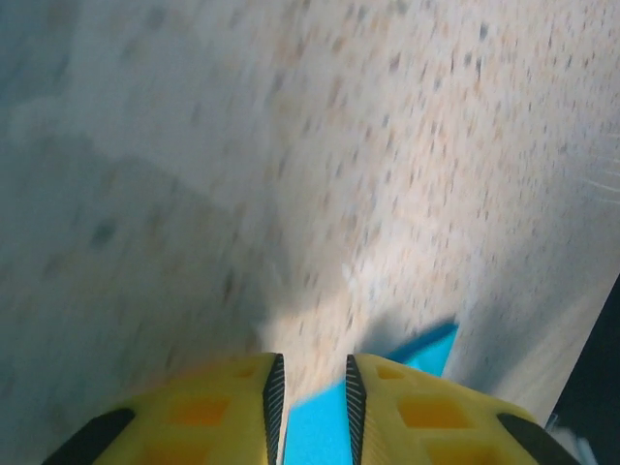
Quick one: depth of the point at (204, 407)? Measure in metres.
About 0.068 metres.
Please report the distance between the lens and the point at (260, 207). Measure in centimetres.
About 7.9 centimetres.
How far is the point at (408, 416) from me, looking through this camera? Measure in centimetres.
About 6.7 centimetres.
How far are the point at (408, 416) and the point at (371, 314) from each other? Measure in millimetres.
About 57 millimetres.
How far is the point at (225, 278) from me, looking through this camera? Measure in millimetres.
About 80 millimetres.
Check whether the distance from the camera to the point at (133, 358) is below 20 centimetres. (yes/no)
Yes.
